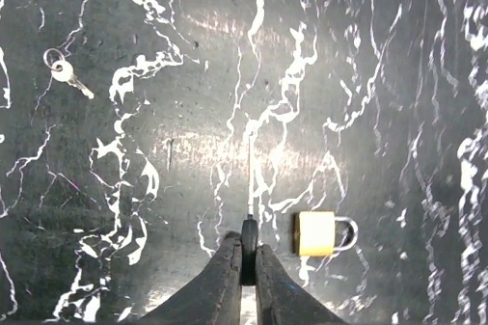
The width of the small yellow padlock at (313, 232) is 3.7 centimetres.
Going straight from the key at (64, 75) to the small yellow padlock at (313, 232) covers 22.5 centimetres.
